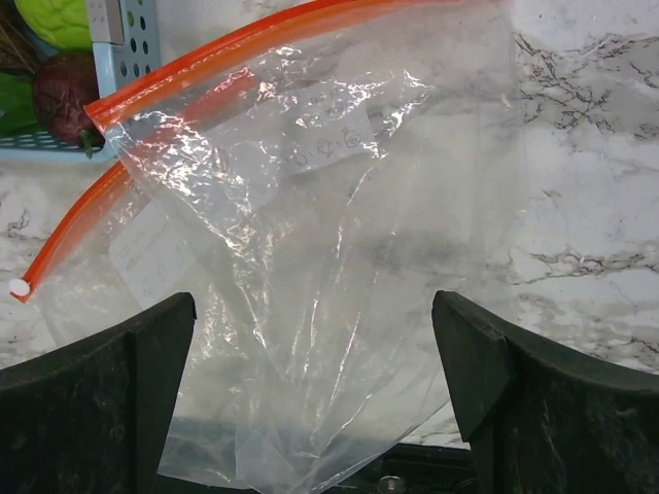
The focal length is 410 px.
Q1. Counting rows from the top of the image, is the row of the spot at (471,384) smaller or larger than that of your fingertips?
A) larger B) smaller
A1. A) larger

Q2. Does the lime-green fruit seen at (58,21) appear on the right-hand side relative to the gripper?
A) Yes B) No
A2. B) No

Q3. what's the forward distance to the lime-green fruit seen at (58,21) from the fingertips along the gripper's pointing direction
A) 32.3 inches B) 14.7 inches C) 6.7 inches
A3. C) 6.7 inches

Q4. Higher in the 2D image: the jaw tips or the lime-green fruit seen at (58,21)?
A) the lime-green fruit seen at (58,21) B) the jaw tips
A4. A) the lime-green fruit seen at (58,21)

